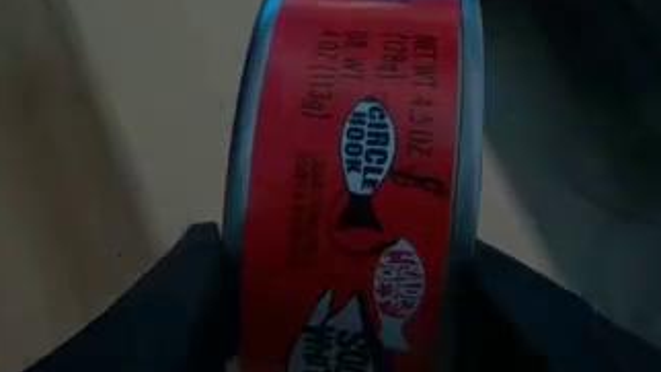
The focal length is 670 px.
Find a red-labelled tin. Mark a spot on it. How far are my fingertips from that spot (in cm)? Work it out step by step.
Where the fingertips would meet: pixel (322, 251), depth ≈ 10.9 cm
Red-labelled tin: pixel (356, 151), depth ≈ 8.9 cm
Forward = object depth - fingertip depth = 8.9 - 10.9 = -2.0 cm
Right of the fingertips ≈ 0.3 cm
Down from the fingertips ≈ -1.7 cm
Straight-line distance = √(forward² + right² + down²) = √((-2.0)² + 0.3² + (-1.7)²) = 2.6 cm
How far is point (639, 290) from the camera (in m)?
2.17
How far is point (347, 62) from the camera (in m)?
0.09
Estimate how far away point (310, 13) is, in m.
0.10
